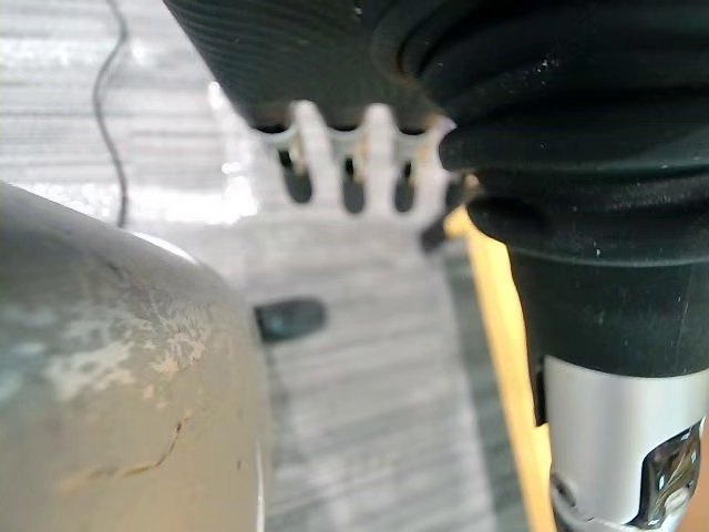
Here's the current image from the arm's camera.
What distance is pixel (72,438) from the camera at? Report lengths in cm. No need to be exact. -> 7 centimeters
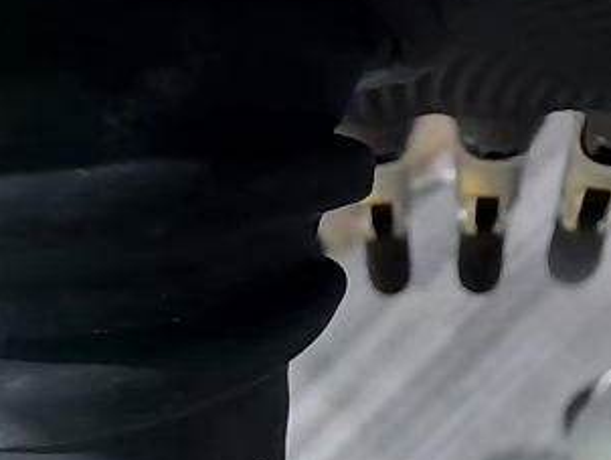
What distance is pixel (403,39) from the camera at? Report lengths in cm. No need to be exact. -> 7 centimeters
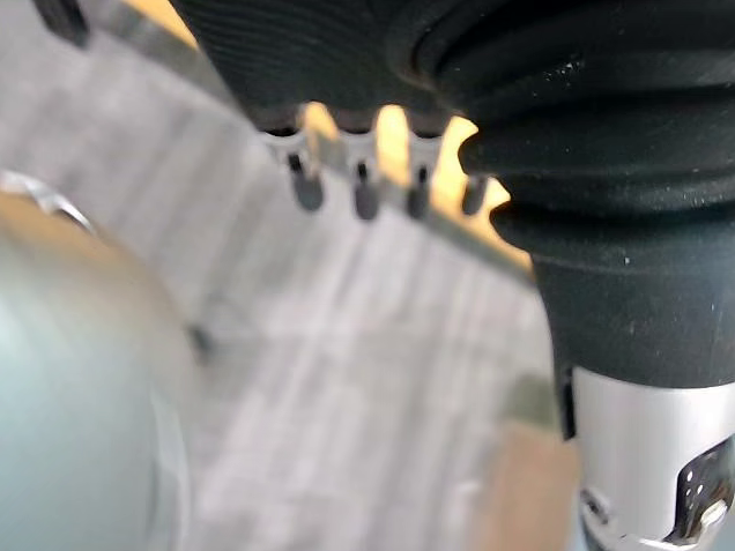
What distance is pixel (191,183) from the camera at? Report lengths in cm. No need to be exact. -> 49 centimeters
